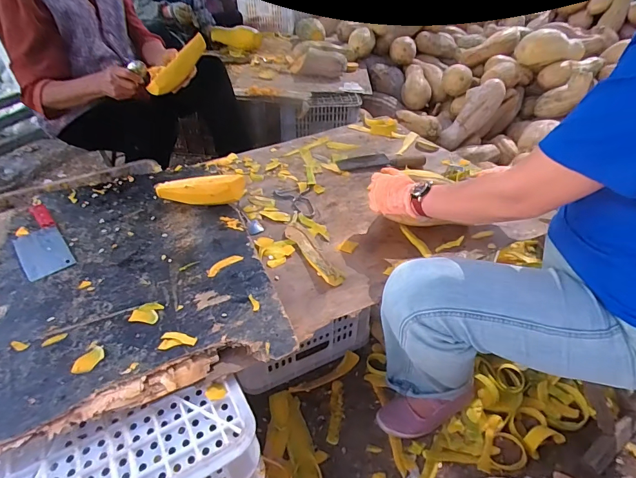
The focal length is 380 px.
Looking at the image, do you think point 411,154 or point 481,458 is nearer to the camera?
point 481,458

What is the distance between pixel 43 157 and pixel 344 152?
1.304 meters

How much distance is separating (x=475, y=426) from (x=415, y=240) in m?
0.419

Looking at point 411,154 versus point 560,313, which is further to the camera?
point 411,154

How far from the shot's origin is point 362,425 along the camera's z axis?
829mm

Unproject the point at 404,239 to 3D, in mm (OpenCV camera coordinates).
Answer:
(196, 1, 857)

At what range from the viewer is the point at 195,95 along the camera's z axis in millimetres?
1534

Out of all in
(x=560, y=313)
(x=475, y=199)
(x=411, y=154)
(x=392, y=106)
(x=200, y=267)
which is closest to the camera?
(x=560, y=313)

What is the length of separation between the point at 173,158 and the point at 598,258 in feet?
5.172

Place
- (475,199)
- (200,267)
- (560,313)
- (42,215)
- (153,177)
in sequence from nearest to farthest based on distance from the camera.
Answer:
(560,313) < (475,199) < (200,267) < (42,215) < (153,177)

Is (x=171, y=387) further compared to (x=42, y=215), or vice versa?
(x=42, y=215)

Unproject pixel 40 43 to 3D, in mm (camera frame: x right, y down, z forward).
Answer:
(-649, -456, 887)

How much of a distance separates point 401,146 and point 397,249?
492 mm

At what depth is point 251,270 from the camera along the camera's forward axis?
73.5cm

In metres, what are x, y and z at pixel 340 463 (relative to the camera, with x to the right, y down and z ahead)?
(0.046, 0.455, 0.770)

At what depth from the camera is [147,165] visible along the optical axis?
1.099m

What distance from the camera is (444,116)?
1.842m

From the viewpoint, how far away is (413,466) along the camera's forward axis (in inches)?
29.99

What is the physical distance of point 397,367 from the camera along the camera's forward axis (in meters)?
0.786

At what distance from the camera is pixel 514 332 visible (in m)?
0.556

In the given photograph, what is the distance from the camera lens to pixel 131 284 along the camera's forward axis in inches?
27.72

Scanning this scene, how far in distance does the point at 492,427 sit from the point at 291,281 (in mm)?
534

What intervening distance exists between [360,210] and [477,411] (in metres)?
0.521
